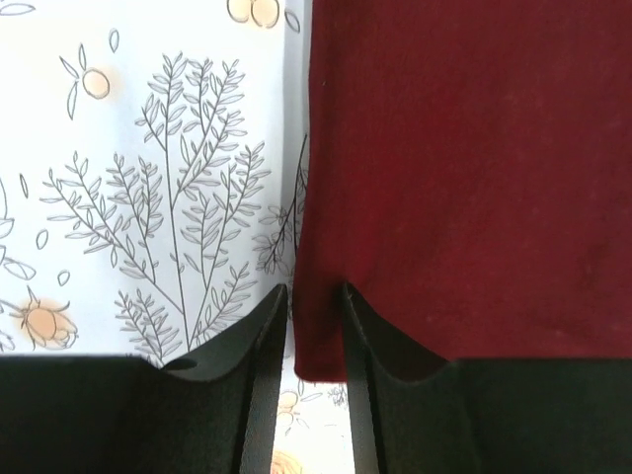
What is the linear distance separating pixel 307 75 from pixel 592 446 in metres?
0.12

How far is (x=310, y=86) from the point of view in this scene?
0.416ft

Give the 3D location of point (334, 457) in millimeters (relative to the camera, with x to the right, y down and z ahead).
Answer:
(9, 103, 183)

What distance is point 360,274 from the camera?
0.15 meters

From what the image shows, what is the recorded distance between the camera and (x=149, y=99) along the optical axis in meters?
0.12

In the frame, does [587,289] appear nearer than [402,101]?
No

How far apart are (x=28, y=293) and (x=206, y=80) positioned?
0.330 feet

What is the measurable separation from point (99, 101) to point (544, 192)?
16.0cm

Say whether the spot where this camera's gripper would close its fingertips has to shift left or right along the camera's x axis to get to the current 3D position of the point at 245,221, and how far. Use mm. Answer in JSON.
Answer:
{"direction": "left", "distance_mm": 25}

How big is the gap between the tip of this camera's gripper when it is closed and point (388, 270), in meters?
0.03

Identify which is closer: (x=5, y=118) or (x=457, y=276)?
(x=5, y=118)

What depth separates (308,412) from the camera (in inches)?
6.80

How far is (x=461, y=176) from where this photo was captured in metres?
0.14

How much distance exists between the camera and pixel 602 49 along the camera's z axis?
0.13 m

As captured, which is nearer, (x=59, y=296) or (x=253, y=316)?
(x=253, y=316)

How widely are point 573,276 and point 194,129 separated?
15.8cm

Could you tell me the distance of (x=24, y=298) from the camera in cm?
14.0

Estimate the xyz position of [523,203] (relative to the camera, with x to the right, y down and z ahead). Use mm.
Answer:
(79, -14, 146)

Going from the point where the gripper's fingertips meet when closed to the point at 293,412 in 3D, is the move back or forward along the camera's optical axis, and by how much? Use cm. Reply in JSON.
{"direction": "forward", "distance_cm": 2.2}

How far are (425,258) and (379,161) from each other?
1.65 inches

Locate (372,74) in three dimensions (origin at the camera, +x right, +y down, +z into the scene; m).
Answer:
(0.019, -0.055, 0.128)

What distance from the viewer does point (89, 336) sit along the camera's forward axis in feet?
0.48

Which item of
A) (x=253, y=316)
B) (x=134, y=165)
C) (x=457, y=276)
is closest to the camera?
(x=253, y=316)

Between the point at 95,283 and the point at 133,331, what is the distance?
23 millimetres

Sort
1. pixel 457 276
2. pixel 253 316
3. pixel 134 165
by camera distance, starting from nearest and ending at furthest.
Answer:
pixel 253 316
pixel 134 165
pixel 457 276

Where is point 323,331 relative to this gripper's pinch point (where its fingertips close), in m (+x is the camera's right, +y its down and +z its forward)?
(0.004, 0.017, 0.007)

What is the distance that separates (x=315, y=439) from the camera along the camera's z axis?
0.18 metres
